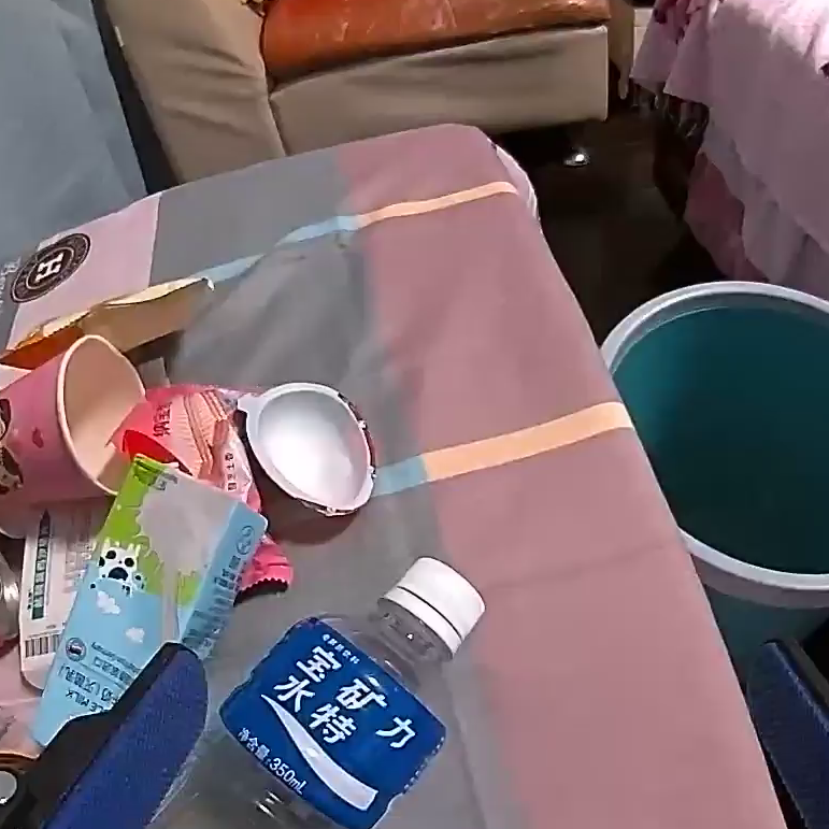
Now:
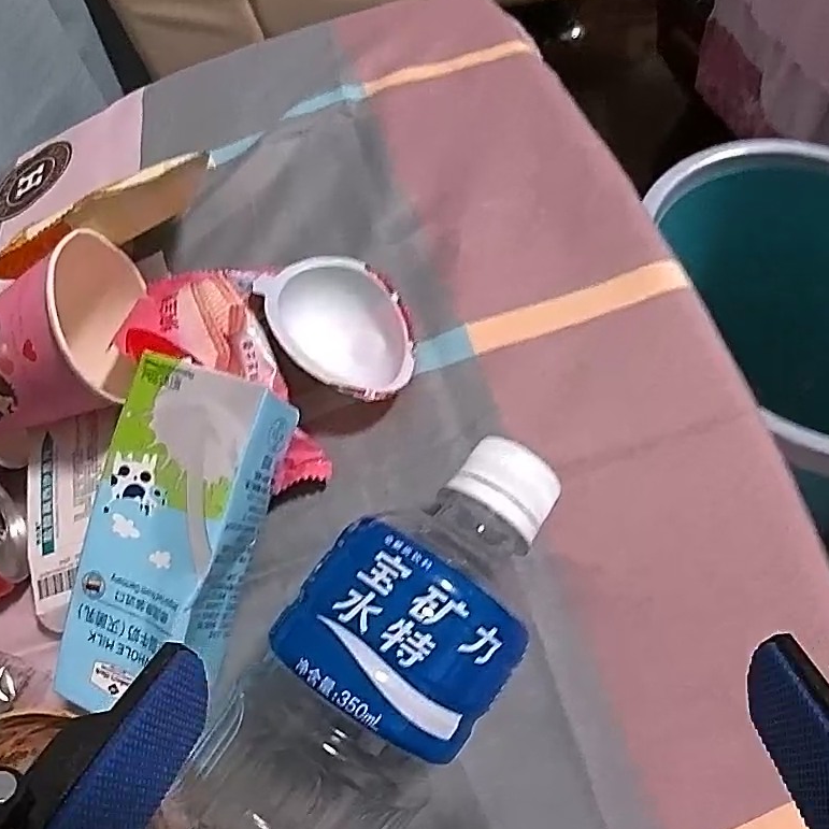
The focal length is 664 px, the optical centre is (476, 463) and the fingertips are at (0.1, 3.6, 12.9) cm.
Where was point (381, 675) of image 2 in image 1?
[310, 749]
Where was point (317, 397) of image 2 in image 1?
[286, 508]
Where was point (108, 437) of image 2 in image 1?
[99, 523]
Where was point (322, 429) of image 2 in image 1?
[287, 538]
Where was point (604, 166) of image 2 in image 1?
[566, 309]
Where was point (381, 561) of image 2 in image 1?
[317, 654]
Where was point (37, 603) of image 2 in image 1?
[22, 661]
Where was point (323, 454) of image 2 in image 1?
[286, 560]
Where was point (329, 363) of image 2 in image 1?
[298, 480]
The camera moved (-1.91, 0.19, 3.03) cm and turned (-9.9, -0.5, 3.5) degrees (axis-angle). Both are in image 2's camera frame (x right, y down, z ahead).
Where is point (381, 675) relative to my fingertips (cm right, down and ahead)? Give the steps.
Same point in image 1: (310, 749)
Lens distortion: too large to triangulate
Depth by eye ≈ 15.2 cm
Right of the camera ≈ -2.3 cm
Down from the camera ≈ 5.1 cm
From the fingertips = (right, down, depth) - fingertips = (-2.3, 5.1, 15.2) - (0.1, 3.6, 12.9) = (-2.4, 1.5, 2.3) cm
Is that point where the fingertips would close? no
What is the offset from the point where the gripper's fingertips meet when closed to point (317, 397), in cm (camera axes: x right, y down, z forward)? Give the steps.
Same point in image 1: (286, 508)
Lens distortion: too large to triangulate
Depth by eye ≈ 25.4 cm
Right of the camera = (x - centre x) × depth / focal length = (317 - 476) × 25.4 / 664 = -6.1 cm
Down from the camera = (y - centre y) × depth / focal length = (397 - 463) × 25.4 / 664 = -2.5 cm
From the fingertips = (right, down, depth) - fingertips = (-6.1, -2.5, 25.4) - (0.1, 3.6, 12.9) = (-6.2, -6.1, 12.5) cm
Is that point where the fingertips would close? no
